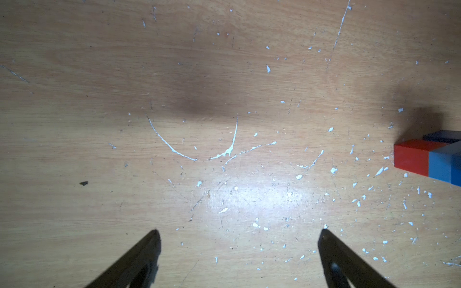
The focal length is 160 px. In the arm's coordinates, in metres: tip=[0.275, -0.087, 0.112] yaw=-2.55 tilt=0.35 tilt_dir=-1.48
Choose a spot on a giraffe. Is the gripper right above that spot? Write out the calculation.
Giraffe: at (424, 159)
Spot straight below the gripper: (218, 173)
Error right in the image: about 0.255 m
Error up in the image: about 0.013 m
Image right, in the arm's axes = (cos(yaw), sin(yaw)) = (cos(-2.55), sin(-2.55)) = (-0.830, -0.558)
Image up, in the arm's axes = (-sin(yaw), cos(yaw)) = (0.558, -0.830)
Move = error right * image right + error up * image up = 0.255 * (-0.830, -0.558) + 0.013 * (0.558, -0.830) = (-0.204, -0.153) m
Target = tip + move = (0.275, -0.087) + (-0.204, -0.153) = (0.071, -0.240) m
Distance to move = sqrt((-0.204)^2 + (-0.153)^2) = 0.255 m
Lined up (within 0.02 m)? 0.255 >= 0.02, so no
